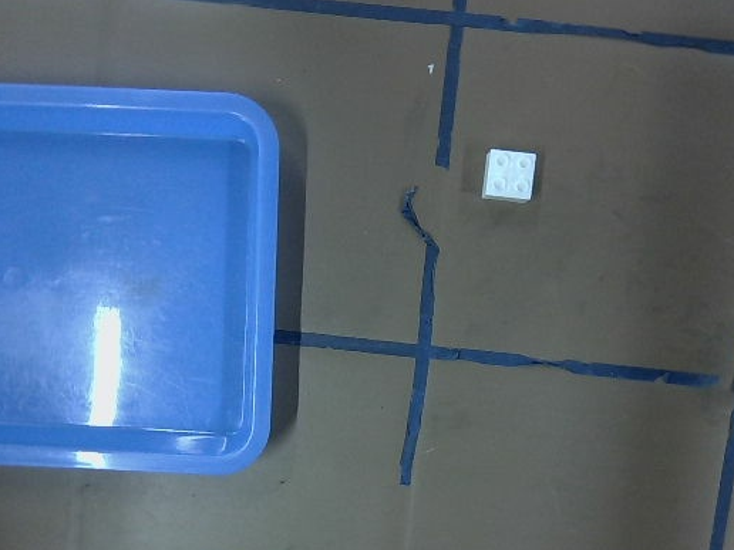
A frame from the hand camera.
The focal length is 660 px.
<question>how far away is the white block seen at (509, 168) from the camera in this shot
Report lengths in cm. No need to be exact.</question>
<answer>The white block seen at (509, 168) sits about 46 centimetres away.</answer>
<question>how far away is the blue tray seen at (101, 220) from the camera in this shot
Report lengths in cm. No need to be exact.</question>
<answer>The blue tray seen at (101, 220) sits about 48 centimetres away.</answer>
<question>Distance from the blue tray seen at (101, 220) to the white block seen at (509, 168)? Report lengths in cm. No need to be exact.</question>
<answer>30 centimetres</answer>
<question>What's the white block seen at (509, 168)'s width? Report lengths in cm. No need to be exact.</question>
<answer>The white block seen at (509, 168): about 3 centimetres.</answer>
